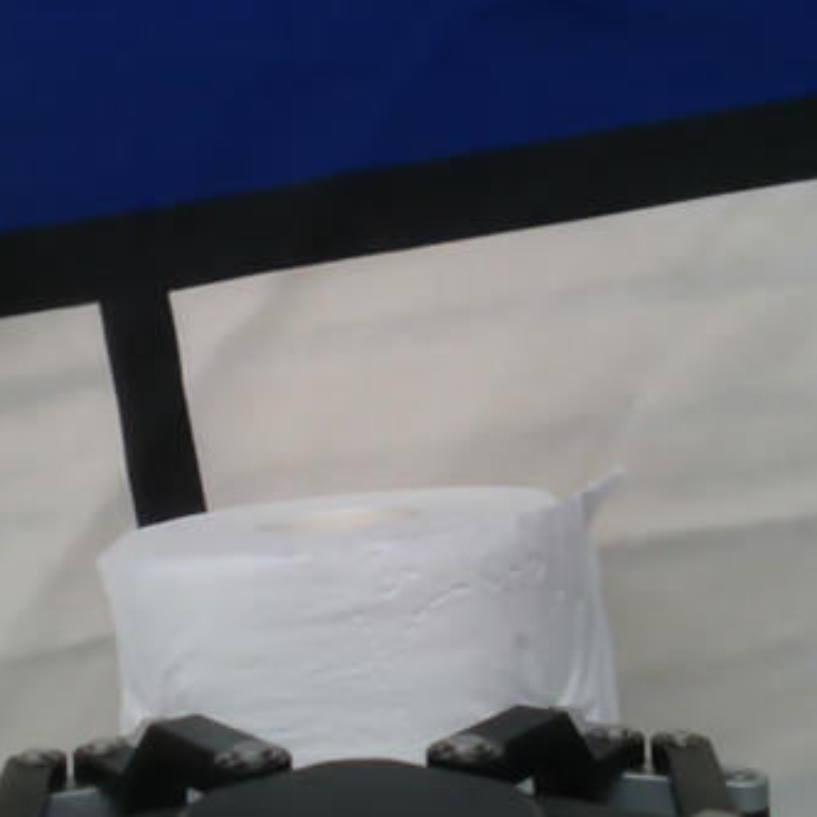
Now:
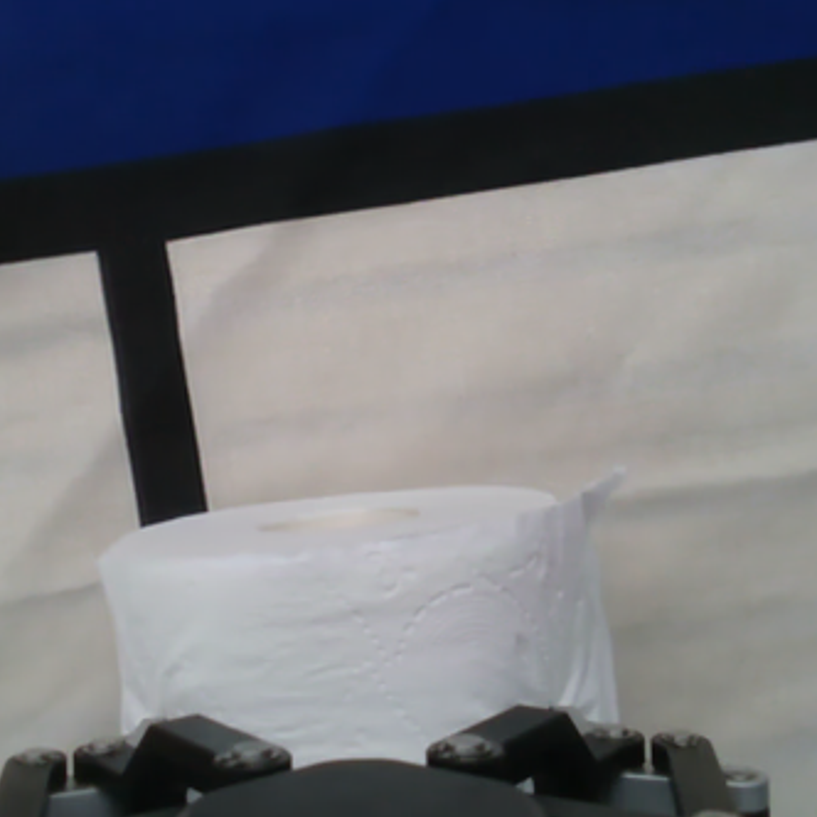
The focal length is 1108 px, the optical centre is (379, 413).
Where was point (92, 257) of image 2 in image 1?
[94, 308]
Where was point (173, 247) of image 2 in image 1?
[176, 297]
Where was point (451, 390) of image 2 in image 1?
[459, 436]
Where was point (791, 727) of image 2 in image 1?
[807, 770]
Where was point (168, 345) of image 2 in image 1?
[173, 396]
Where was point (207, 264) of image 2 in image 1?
[211, 313]
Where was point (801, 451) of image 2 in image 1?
[813, 492]
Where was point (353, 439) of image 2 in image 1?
[361, 487]
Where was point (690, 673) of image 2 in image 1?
[704, 717]
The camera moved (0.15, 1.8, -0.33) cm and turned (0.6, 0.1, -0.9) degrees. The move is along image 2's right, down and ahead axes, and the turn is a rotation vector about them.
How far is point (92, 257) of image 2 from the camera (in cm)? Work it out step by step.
Same point in image 1: (94, 308)
Lens distortion: small
Without the rotation = (94, 308) rotated by (-0.6, -0.1, 0.9) degrees = (94, 315)
Parallax in y = 315 − 257 = 58 px
Pixels from centre = 315 − 413 = -98 px
Depth = (focal length × move down − pixels from centre × move ahead) ÷ parallax = (1108 × 1.8 − (-98) × (-0.33)) ÷ 58 = (1994.4 − 32.34) ÷ 58 = 1962.06 ÷ 58 = 33.8 cm
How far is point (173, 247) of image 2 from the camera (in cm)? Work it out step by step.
Same point in image 1: (176, 297)
Lens distortion: small
Without the rotation = (176, 297) rotated by (-0.6, -0.1, 0.9) degrees = (176, 305)
Parallax in y = 305 − 247 = 58 px
Pixels from centre = 305 − 413 = -108 px
Depth = (focal length × move down − pixels from centre × move ahead) ÷ parallax = (1108 × 1.8 − (-108) × (-0.33)) ÷ 58 = (1994.4 − 35.64) ÷ 58 = 1958.76 ÷ 58 = 33.8 cm
